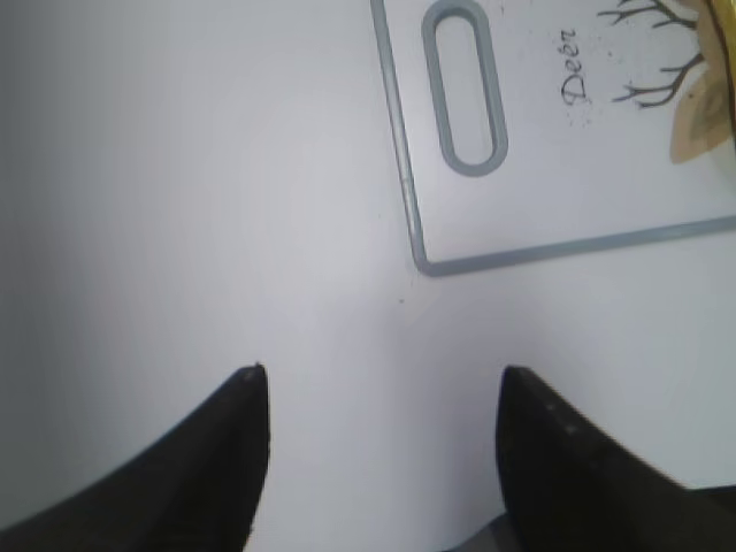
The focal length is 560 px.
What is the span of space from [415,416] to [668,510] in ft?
0.991

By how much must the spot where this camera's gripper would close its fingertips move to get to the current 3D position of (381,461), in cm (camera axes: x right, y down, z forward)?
(0.6, 9.5, 24.3)

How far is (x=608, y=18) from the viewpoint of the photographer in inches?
14.19

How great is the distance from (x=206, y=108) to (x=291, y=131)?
0.185 ft

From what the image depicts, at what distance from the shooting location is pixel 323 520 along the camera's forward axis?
1.186 feet

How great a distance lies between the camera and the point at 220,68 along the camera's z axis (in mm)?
364

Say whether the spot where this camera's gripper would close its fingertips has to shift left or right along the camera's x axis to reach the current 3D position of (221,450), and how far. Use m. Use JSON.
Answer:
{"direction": "left", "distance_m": 0.026}

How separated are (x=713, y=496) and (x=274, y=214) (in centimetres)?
33.1

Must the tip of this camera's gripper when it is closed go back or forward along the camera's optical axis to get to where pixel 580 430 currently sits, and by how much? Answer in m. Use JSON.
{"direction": "back", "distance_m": 0.029}

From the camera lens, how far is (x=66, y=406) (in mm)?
363

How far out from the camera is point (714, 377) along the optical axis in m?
0.362

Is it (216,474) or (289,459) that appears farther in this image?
(289,459)

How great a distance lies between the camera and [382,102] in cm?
36.3

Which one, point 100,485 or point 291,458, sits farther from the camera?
point 291,458

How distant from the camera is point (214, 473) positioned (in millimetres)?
88

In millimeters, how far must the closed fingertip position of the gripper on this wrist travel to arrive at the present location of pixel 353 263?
246

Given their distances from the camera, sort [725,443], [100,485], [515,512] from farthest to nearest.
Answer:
[725,443] → [515,512] → [100,485]

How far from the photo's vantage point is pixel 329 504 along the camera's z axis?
0.362 m

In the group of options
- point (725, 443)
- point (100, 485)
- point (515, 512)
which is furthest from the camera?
point (725, 443)

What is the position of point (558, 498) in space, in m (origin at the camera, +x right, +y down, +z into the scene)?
(0.029, 0.037, 0.087)

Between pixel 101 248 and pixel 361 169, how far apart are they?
174 millimetres

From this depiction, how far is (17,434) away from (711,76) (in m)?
0.494

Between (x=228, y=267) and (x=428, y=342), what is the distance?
137 mm

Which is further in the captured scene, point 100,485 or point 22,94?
point 22,94

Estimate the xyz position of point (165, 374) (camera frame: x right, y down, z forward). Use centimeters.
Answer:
(-13.0, 7.5, 36.3)

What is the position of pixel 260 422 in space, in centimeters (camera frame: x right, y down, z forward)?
(-2.2, 3.3, 11.4)

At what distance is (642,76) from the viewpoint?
1.182 feet
